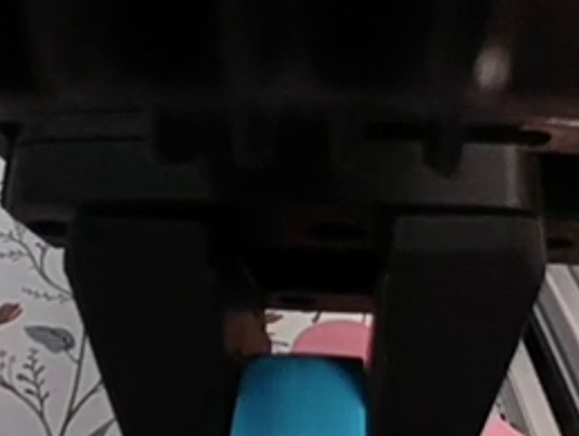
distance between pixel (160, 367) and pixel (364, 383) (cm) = 2.6
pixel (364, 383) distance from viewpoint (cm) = 9.6
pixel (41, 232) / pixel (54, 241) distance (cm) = 0.4
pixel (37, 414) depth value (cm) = 22.8
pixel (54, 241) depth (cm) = 10.8
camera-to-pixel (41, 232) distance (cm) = 10.5
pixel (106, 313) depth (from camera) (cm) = 9.4
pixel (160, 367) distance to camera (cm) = 9.4
